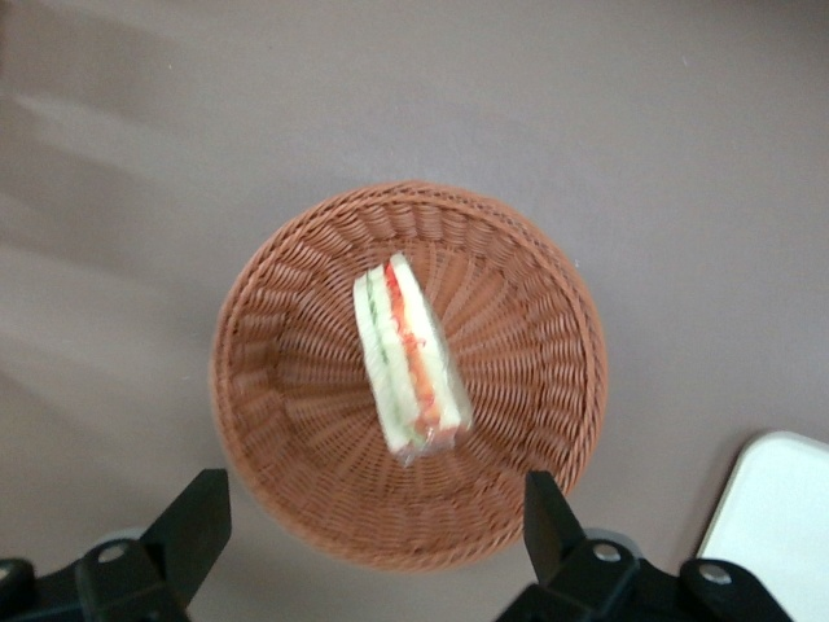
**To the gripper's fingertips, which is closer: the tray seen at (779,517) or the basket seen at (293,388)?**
the basket

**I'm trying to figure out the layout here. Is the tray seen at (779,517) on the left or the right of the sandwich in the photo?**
right

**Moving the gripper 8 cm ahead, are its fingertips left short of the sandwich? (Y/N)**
Y

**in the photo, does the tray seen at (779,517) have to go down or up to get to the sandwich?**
up

